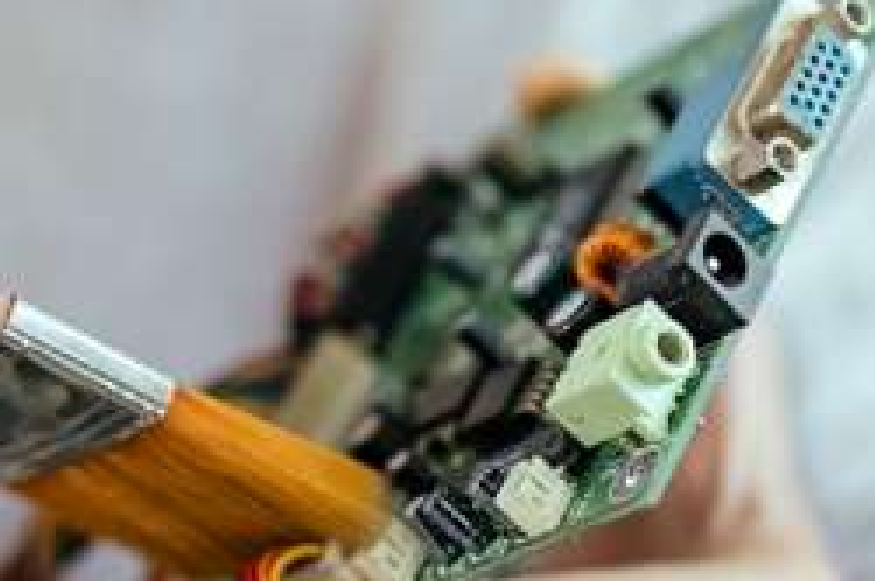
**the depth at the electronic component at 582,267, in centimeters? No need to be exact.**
About 61cm

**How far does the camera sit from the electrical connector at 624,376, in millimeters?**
About 568mm

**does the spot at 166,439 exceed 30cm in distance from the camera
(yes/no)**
Yes

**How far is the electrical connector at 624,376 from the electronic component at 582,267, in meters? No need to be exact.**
About 0.04m

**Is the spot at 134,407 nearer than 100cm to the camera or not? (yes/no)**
Yes

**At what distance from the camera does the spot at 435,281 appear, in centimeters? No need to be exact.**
About 70cm

